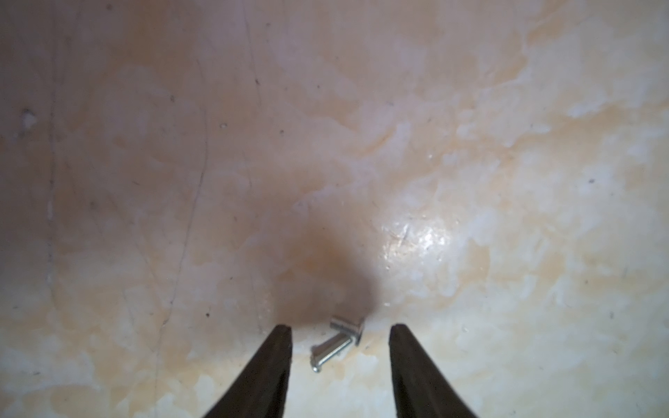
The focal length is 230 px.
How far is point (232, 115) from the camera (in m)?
0.09
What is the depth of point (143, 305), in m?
0.11
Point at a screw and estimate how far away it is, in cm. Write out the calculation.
Pixel: (324, 351)
Edge pixels: (310, 364), (344, 333)
Apparent size = √((344 - 310)² + (364 - 333)²) = 46 px
Actual size ≈ 2.2 cm
Depth = focal length · actual size / apparent size = 230 · 2.2 / 46 = 11.0 cm
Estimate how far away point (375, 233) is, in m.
0.10
